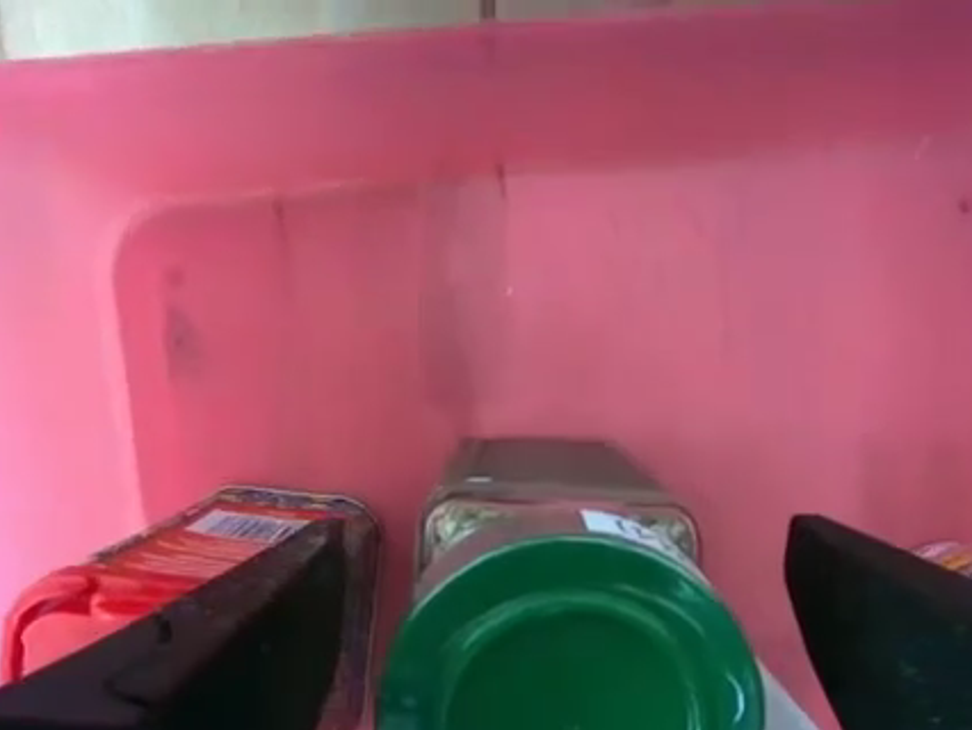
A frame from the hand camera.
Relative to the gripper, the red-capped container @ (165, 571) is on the left.
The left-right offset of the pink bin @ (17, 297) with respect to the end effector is 11 cm left.
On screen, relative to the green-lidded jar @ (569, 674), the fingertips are higher.
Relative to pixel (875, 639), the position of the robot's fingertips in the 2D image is higher.
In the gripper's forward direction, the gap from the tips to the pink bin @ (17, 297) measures 6 cm.
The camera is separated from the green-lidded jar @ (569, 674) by 8 cm.
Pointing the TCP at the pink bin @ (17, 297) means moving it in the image up.
